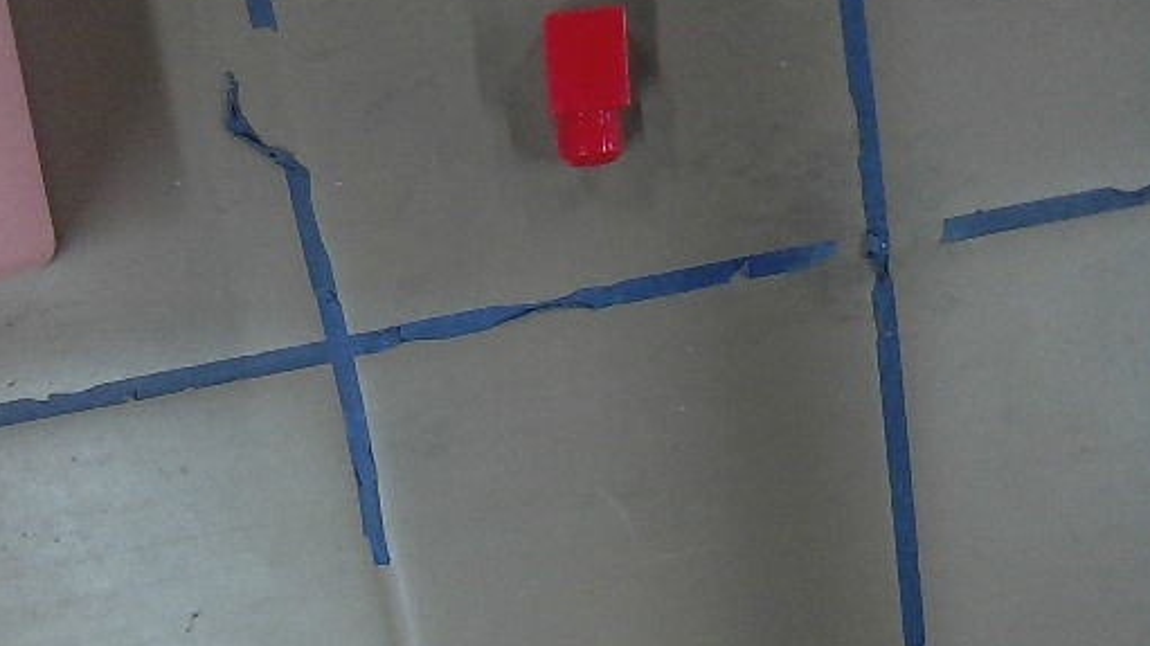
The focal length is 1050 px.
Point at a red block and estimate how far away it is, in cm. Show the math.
Location: (588, 75)
Edges: (585, 10), (592, 165)
Apparent size = √((592 - 585)² + (165 - 10)²) = 155 px
True size ≈ 5.8 cm
Distance from the camera = focal length · true size / apparent size = 1050 · 5.8 / 155 = 39.3 cm
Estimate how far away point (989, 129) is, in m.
0.440
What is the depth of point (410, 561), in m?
0.486
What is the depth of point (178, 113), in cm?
43.8
